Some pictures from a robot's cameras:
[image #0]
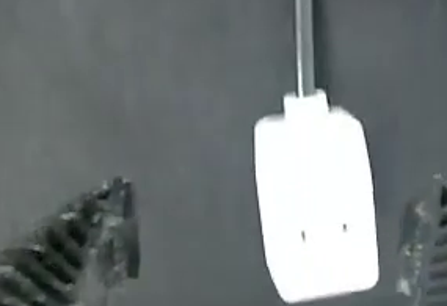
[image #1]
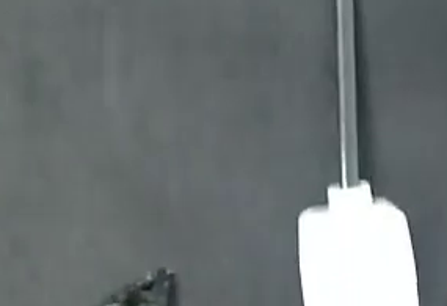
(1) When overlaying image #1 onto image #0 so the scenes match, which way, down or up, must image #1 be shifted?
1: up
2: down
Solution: 1
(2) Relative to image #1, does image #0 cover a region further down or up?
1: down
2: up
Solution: 1
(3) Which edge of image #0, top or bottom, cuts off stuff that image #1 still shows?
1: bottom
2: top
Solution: 2
